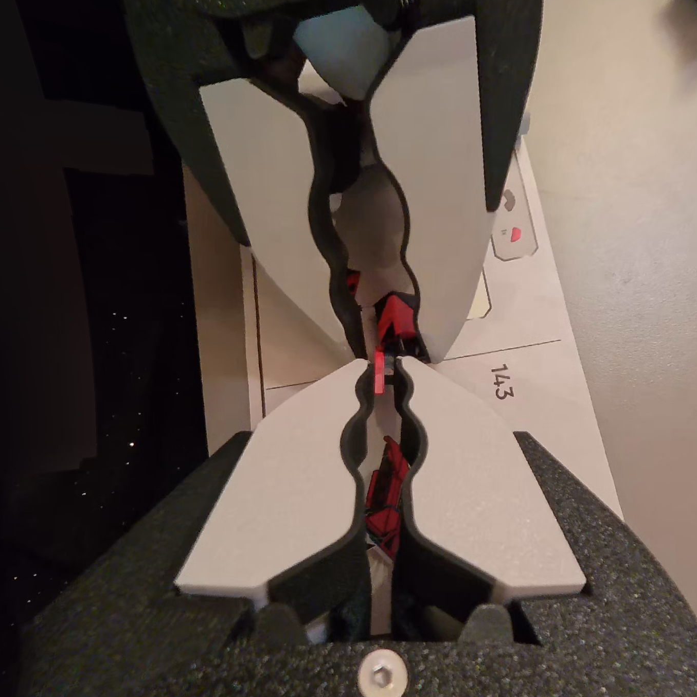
- closest to lens, the spot at (195, 210) or the spot at (159, 3): the spot at (159, 3)
- the spot at (549, 18)/the spot at (169, 17) farther from lens: the spot at (549, 18)
- the spot at (596, 434) depth estimate: 134 mm
- foreground pick, the spot at (546, 272) vs the spot at (168, 190): the spot at (546, 272)
- range the spot at (596, 434) to the spot at (159, 3): 170 mm
- range the spot at (169, 17) to the spot at (546, 272): 136 mm
